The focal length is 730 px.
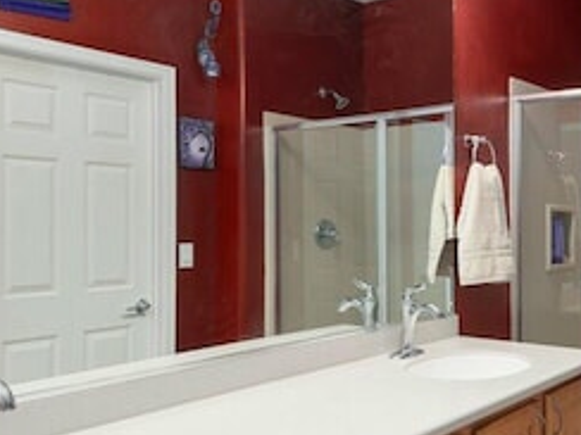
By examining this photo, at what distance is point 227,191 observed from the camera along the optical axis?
1.78m

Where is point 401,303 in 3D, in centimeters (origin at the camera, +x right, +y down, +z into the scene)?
(35, 27, 228)

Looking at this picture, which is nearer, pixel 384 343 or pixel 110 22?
pixel 110 22

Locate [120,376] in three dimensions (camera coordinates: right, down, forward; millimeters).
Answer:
(-325, 321, 1584)

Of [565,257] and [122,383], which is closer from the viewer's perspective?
[122,383]

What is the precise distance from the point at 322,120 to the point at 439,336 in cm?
84

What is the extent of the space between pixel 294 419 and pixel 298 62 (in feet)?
3.15

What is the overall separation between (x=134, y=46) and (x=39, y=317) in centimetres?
58

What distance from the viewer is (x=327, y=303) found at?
2052 millimetres

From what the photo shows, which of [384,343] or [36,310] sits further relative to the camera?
[384,343]

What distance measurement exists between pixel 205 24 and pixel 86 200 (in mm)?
496

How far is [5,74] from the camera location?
1469mm

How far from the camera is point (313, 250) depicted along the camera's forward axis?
2018mm

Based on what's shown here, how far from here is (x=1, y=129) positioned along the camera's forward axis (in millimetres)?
1462

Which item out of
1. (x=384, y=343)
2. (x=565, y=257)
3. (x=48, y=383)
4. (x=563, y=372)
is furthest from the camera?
(x=565, y=257)

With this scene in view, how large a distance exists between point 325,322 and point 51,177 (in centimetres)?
83

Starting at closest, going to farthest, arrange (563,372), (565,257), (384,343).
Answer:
(563,372) < (384,343) < (565,257)

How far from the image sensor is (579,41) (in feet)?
10.4

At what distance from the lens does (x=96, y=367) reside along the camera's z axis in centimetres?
157

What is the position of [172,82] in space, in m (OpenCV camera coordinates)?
(-0.24, -0.30, 1.70)

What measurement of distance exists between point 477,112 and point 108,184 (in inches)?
55.5

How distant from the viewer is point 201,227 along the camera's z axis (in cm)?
176

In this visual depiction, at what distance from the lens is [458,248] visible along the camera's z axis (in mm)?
2395
